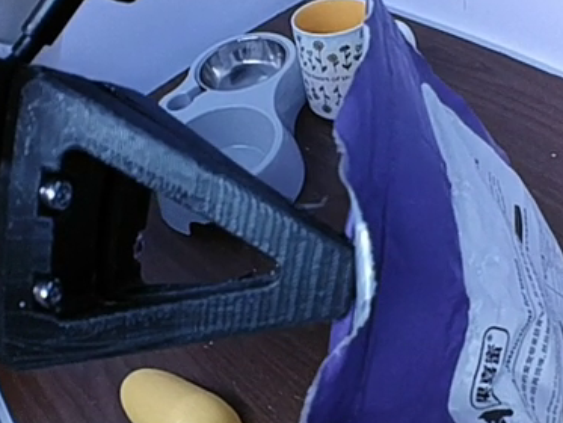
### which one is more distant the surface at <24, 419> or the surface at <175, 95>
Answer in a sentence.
The surface at <175, 95> is the more distant one.

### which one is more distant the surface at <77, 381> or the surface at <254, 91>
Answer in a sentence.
The surface at <254, 91> is the more distant one.

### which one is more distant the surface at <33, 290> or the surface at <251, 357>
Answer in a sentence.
The surface at <251, 357> is the more distant one.

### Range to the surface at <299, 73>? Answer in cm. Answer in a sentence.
The surface at <299, 73> sits about 58.8 centimeters away.

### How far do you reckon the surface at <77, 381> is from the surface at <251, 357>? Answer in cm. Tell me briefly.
Best guess: 16.5 centimeters.

